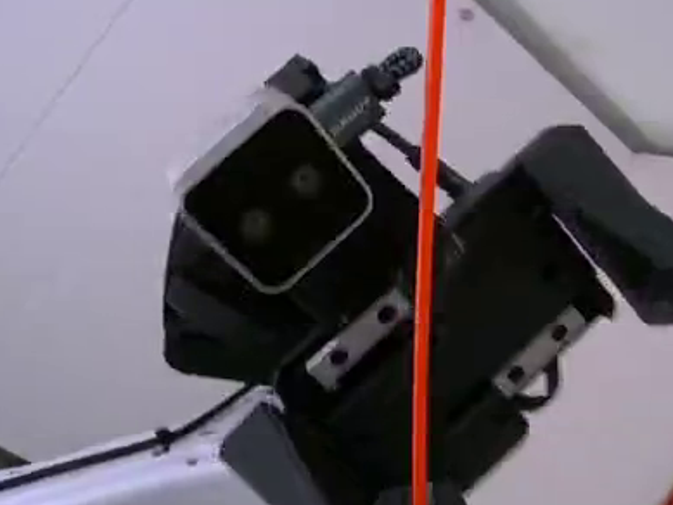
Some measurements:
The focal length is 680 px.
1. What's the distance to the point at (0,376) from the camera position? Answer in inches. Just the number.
32.8
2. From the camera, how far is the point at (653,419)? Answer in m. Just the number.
0.588
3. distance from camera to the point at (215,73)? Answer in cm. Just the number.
80.2
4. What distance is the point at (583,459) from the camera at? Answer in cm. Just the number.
63.2
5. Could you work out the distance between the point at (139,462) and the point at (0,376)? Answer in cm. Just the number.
59.8
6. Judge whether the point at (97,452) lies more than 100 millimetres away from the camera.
yes
